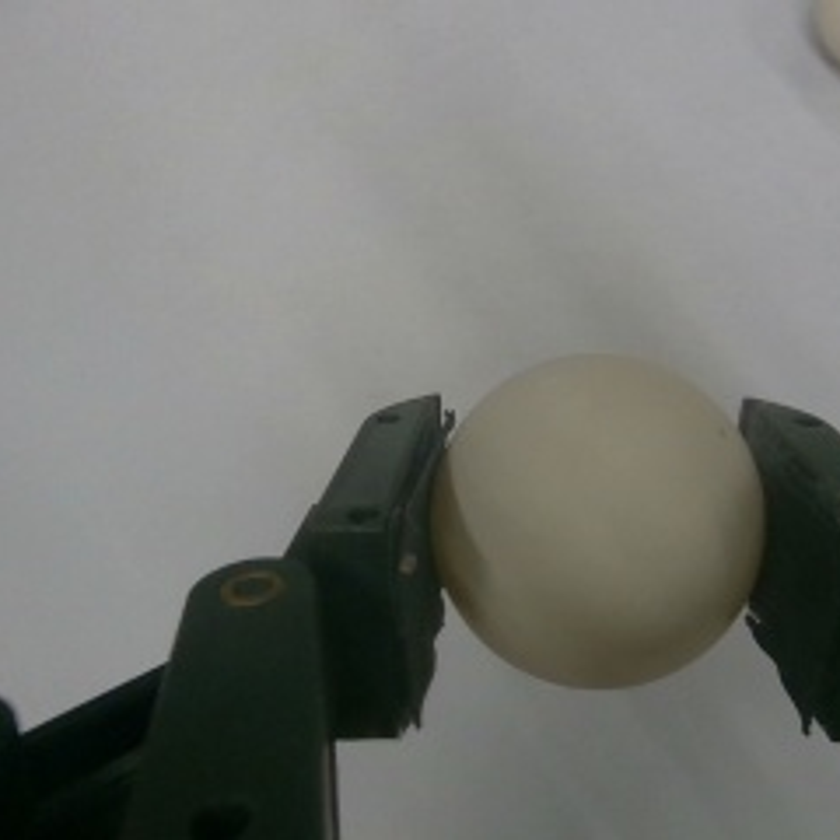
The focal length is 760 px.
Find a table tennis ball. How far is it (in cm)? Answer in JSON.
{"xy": [600, 484], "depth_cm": 8.3}
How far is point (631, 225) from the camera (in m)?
0.220
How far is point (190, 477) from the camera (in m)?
0.192
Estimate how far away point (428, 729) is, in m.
0.183
